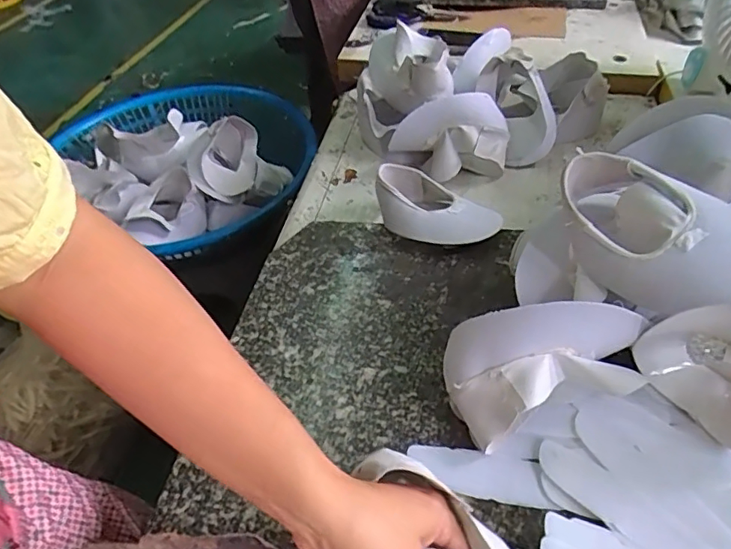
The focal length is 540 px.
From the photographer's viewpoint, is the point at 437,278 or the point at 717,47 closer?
the point at 437,278

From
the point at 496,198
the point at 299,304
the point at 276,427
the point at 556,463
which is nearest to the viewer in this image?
the point at 276,427

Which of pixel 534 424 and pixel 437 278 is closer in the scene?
pixel 534 424

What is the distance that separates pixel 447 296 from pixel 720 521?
0.958 feet

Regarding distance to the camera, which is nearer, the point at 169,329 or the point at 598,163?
the point at 169,329

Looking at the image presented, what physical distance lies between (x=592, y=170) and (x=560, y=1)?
854 mm

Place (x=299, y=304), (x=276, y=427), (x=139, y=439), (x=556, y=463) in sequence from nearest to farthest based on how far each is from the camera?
(x=276, y=427) → (x=556, y=463) → (x=299, y=304) → (x=139, y=439)

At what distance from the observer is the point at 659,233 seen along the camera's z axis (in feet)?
1.32

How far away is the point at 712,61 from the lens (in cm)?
78.5

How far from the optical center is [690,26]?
103.3cm

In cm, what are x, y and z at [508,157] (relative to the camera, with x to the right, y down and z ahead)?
(19.8, -16.3, 73.8)

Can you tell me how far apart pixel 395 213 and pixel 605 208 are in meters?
0.23

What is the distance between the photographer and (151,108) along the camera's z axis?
4.338ft

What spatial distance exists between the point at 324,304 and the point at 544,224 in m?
0.23

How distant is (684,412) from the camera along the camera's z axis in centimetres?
42.9

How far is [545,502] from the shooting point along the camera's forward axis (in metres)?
0.39

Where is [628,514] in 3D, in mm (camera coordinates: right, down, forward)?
(187, 171, 372)

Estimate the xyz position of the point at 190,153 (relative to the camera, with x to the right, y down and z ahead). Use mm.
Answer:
(-299, -208, 960)

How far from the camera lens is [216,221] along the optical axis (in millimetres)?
961

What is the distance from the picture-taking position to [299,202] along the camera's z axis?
2.340 feet

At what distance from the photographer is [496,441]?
1.403ft

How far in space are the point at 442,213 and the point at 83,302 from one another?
15.75 inches

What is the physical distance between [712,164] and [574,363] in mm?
253
